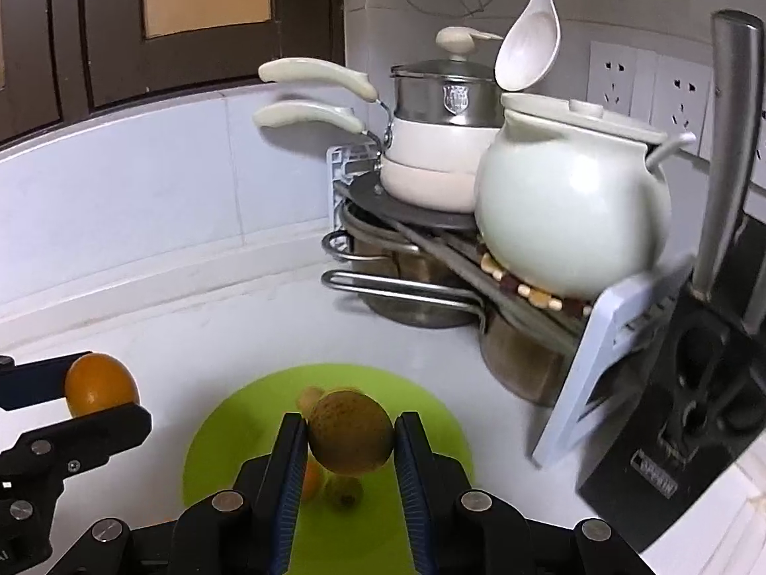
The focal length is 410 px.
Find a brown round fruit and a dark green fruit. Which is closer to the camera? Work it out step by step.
Brown round fruit: pixel (349, 431), depth ≈ 10.9 cm
Dark green fruit: pixel (342, 490), depth ≈ 25.7 cm
Compare the depths: 10.9 < 25.7
Closer to the camera: brown round fruit
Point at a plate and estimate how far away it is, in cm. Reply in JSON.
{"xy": [352, 556], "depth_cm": 23.5}
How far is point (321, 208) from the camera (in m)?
0.548
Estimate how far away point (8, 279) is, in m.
0.394
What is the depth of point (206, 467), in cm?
28.5
